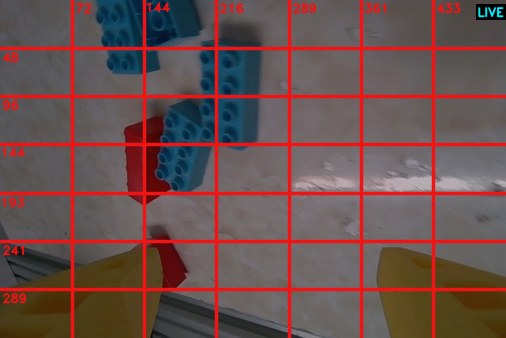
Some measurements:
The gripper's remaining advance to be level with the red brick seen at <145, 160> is 14.6 cm.
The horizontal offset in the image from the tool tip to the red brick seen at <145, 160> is 9.1 cm to the left.
